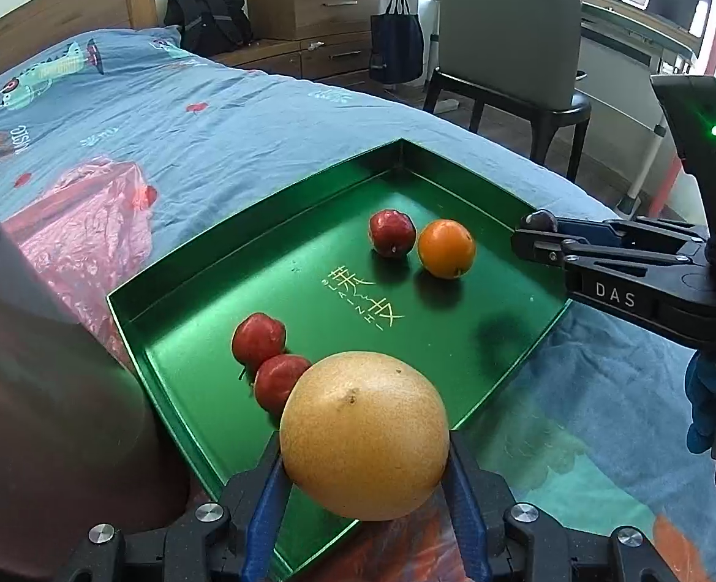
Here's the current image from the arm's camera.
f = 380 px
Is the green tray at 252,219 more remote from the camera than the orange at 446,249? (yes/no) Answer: Yes
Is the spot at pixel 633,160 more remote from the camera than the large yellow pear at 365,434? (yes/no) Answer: Yes
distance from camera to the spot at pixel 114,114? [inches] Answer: That's 24.1in.
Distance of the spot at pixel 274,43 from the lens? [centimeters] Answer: The depth is 130.2cm.
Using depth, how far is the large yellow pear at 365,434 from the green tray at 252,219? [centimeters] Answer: It's about 23.1cm.
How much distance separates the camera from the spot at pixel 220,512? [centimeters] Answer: The spot at pixel 220,512 sits about 6.8cm away.
